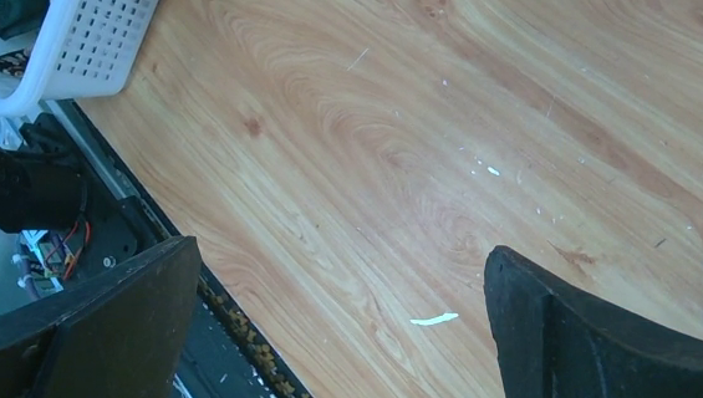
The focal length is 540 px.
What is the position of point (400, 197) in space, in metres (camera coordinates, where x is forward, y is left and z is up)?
(0.377, -0.034, 0.002)

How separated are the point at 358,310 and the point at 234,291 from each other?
112mm

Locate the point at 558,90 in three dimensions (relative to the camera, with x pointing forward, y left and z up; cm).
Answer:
(33.3, -13.0, 6.9)

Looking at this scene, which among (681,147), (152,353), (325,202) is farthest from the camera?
(325,202)

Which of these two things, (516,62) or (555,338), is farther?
(516,62)

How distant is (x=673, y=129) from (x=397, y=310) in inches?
8.11

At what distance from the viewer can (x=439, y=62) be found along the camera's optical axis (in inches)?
14.50

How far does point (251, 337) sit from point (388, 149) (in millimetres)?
193

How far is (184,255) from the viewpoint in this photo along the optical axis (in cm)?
13.8

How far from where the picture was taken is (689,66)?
0.301 m

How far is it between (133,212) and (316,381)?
23.0cm

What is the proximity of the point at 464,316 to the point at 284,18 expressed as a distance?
0.269 m

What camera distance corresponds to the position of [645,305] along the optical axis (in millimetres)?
305

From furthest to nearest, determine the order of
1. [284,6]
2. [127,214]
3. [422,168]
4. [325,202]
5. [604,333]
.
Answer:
1. [127,214]
2. [284,6]
3. [325,202]
4. [422,168]
5. [604,333]

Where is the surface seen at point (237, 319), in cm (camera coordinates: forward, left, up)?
(44.7, 9.5, -9.9)

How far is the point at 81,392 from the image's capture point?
3.49 inches

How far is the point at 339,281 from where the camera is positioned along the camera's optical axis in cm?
39.5

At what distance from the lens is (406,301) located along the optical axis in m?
0.371

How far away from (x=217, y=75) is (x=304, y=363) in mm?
249

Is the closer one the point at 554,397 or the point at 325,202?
the point at 554,397

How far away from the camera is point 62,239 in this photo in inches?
20.79

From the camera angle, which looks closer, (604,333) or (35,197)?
(604,333)

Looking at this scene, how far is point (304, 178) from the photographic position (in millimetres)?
413
